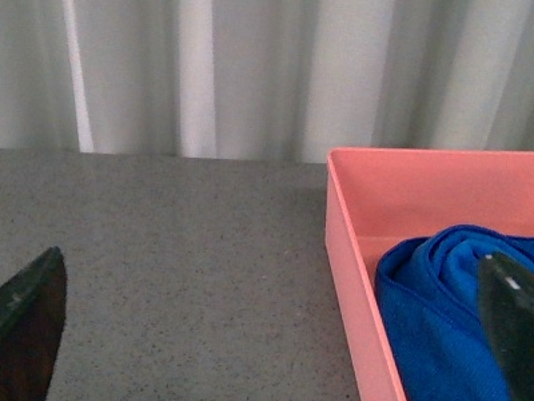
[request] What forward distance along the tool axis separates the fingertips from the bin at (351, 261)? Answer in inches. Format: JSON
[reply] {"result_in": 8.6}
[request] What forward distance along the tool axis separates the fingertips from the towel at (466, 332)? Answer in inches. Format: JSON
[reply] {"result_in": 6.9}
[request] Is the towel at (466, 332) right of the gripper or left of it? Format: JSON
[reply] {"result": "right"}
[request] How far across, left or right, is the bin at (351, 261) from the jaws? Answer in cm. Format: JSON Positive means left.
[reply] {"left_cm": -8.9}
